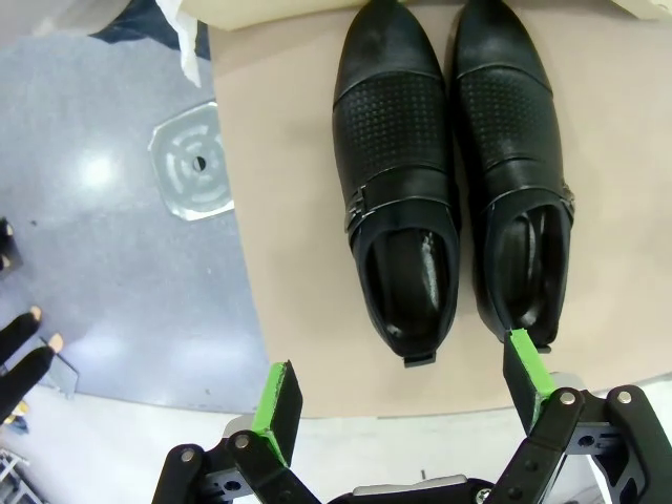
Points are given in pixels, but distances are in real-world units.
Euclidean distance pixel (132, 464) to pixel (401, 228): 8.6 ft
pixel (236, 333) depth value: 4.9 ft
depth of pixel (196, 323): 5.0 ft
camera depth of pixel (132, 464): 6.5 ft
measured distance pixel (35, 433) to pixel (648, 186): 12.3 ft
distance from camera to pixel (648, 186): 0.9 ft
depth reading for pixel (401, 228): 0.8 ft
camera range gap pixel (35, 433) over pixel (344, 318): 6.0 ft
